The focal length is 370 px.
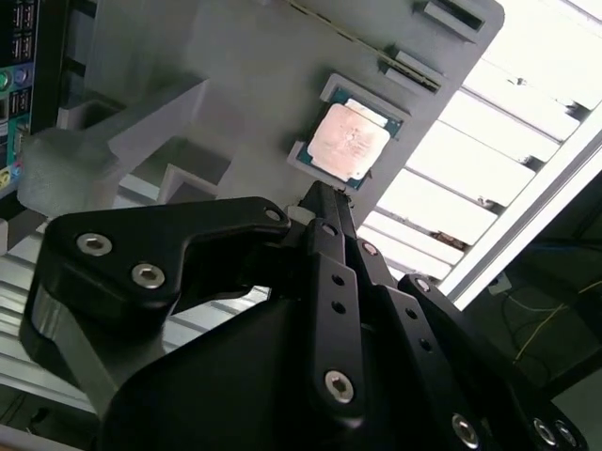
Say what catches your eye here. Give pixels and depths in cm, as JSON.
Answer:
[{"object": "cpu", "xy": [350, 143], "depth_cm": 23.8}]

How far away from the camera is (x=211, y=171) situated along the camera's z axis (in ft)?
0.805

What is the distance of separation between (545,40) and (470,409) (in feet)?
0.777

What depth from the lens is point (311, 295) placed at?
0.273 ft

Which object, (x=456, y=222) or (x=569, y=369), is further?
(x=569, y=369)

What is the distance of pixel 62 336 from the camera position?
7.1 cm

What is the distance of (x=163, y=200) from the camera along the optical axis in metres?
0.242

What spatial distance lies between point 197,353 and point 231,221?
0.042 metres

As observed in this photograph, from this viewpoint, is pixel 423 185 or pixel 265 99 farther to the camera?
pixel 423 185

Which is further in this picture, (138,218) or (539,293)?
(539,293)

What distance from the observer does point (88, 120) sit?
0.239 m

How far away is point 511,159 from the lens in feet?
0.843

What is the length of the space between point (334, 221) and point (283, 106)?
0.135 metres

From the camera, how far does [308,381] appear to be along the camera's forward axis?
0.198 feet

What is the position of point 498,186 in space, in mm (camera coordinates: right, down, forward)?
(144, -27, 268)

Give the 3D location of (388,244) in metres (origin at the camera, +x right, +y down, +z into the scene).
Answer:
(0.072, 0.017, 0.301)

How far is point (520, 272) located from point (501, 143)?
118.5cm

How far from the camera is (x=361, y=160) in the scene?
243mm
